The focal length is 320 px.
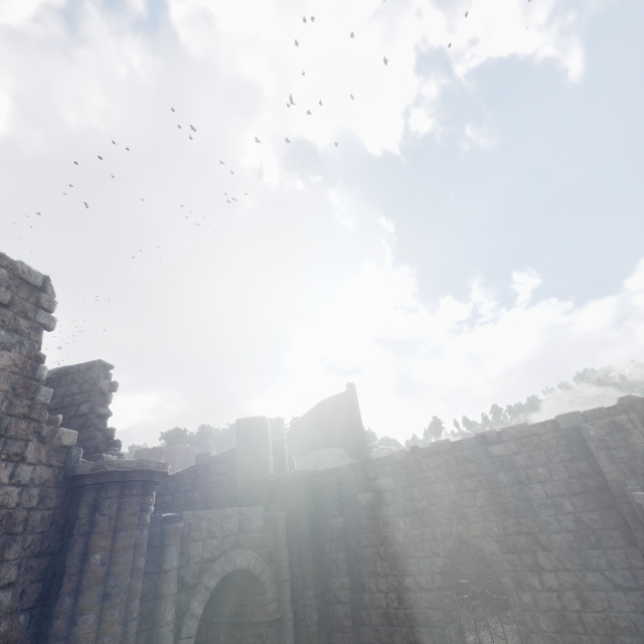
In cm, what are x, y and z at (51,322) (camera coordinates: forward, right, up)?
(779, -654, -1)

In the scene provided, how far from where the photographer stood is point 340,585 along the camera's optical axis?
11.2 m

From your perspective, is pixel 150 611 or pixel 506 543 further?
pixel 506 543

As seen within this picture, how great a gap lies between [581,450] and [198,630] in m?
13.9

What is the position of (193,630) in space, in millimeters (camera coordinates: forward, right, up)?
(7840, -3124, -7509)

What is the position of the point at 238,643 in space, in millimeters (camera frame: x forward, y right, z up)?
(10023, -2584, -10008)

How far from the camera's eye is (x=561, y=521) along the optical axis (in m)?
8.88

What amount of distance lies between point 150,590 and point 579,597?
10559mm

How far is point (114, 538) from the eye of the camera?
275 inches

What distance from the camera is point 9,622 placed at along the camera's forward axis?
579 centimetres

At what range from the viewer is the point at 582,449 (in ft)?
30.1

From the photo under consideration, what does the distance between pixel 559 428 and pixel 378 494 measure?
637 centimetres

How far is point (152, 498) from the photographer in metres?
8.22

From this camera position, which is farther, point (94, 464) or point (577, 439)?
point (577, 439)

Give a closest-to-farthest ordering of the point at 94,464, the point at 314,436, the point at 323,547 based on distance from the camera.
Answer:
the point at 94,464 < the point at 323,547 < the point at 314,436

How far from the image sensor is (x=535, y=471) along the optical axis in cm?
959

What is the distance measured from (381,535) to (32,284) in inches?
503

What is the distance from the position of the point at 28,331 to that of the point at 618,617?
50.3ft

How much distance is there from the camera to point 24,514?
6.39 meters

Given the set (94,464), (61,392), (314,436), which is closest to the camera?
(94,464)

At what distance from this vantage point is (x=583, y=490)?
8.89m

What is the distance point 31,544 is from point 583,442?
13556 millimetres
